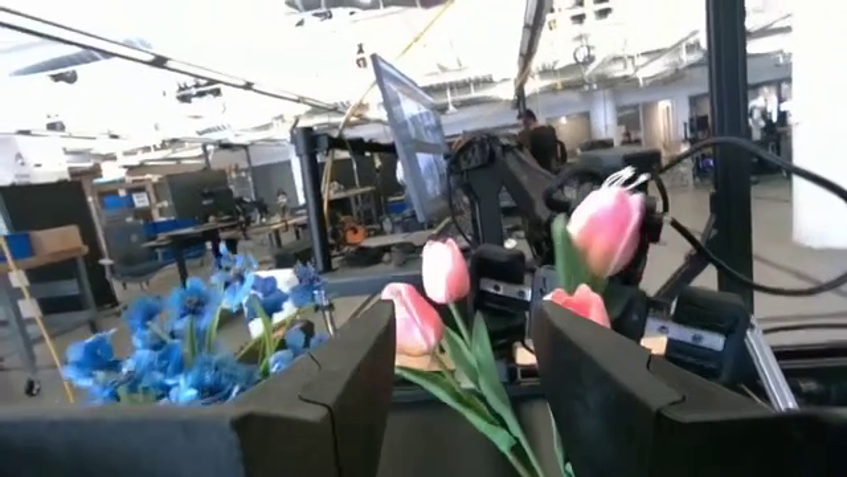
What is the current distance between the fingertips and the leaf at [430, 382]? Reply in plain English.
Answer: Approximately 178 millimeters.
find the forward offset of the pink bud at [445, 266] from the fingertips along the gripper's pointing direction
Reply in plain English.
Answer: Estimated 183 millimeters.
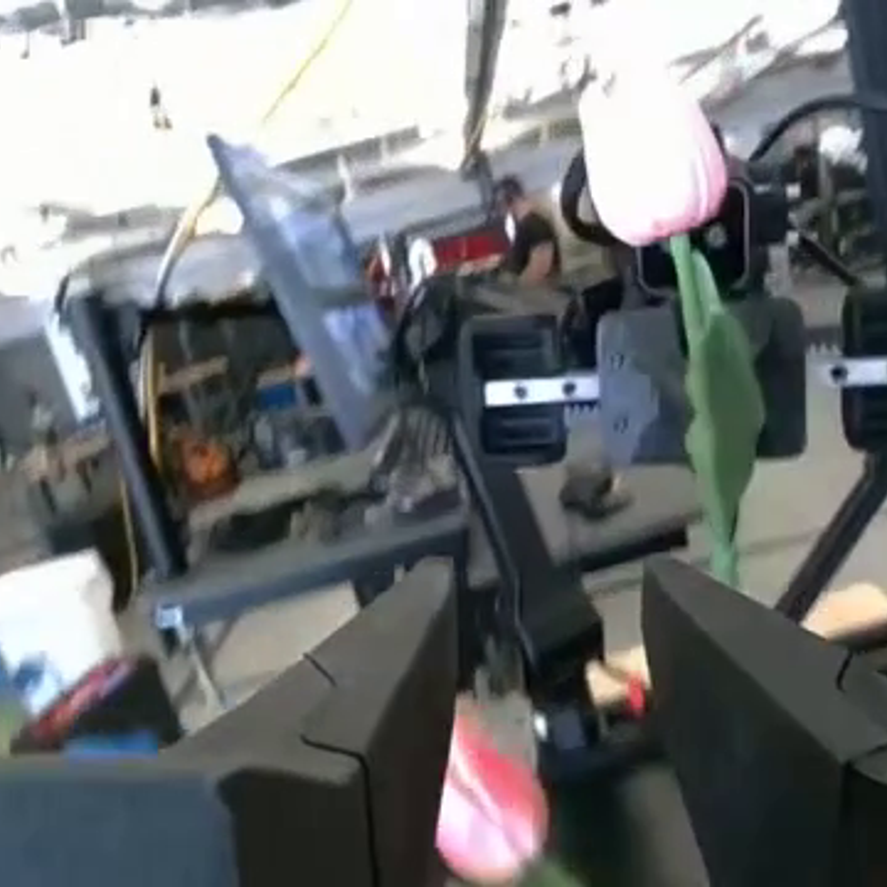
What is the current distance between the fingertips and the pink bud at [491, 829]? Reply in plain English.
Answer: Approximately 131 millimeters.
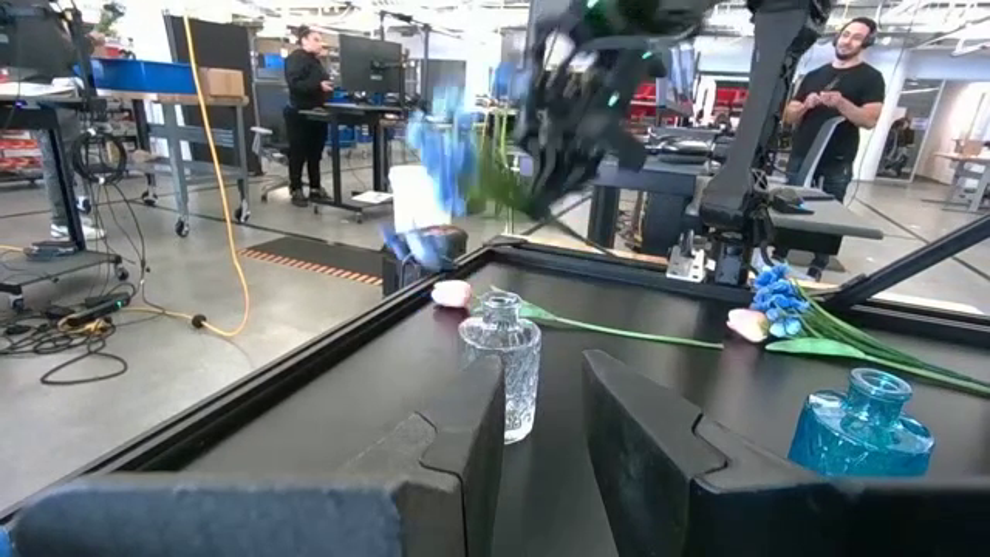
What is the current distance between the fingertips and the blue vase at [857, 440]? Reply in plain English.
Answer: Approximately 262 millimeters.
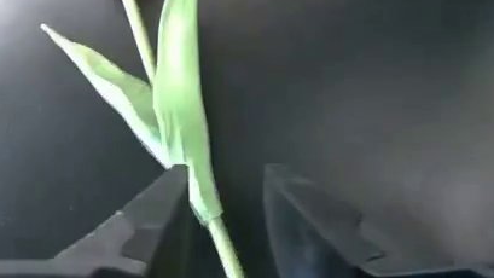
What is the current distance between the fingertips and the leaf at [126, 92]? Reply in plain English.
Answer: Approximately 65 millimeters.
